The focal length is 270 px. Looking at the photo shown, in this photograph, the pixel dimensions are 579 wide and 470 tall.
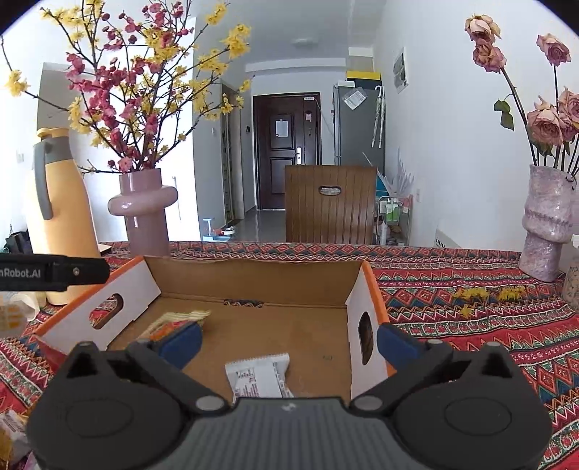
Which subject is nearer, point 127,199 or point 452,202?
point 127,199

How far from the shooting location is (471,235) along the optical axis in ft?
3.187

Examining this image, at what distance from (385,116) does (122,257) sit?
9.474 ft

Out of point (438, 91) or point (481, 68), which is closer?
point (481, 68)

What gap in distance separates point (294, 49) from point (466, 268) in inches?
162.92

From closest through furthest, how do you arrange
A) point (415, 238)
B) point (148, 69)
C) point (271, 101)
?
point (148, 69), point (415, 238), point (271, 101)

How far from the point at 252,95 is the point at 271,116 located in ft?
1.726

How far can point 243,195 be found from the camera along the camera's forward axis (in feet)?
12.767

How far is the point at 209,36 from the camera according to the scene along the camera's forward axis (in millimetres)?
2256

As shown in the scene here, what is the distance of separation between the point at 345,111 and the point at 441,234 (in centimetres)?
199.3

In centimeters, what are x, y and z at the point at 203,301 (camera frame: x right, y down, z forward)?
(-12.7, 6.0, 38.0)

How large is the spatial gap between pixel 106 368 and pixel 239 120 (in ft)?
13.805

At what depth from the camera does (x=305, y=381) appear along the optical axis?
24.0 cm

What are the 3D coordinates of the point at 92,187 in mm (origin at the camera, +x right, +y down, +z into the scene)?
(-2658, -983, 2800)

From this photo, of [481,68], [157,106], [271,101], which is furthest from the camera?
[271,101]

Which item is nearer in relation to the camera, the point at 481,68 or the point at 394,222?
the point at 481,68

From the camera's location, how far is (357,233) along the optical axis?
113.6 cm

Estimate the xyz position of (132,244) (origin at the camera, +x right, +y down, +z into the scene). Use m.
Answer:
(-0.318, -0.033, 0.476)

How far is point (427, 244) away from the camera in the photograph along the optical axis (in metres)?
1.501

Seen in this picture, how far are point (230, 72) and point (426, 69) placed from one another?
10.166 feet

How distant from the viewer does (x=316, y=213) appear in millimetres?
1137

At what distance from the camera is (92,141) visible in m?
0.360

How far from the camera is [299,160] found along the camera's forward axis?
4525mm
